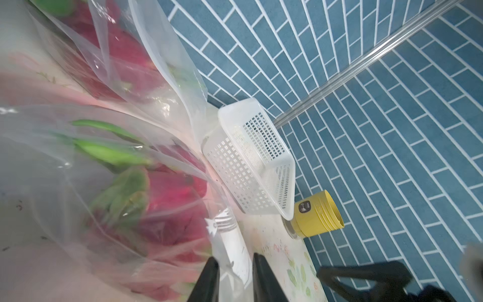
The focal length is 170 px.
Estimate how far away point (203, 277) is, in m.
0.075
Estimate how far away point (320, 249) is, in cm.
63.4
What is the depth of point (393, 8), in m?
0.493
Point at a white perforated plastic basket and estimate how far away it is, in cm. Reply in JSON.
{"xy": [253, 136], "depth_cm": 62.6}
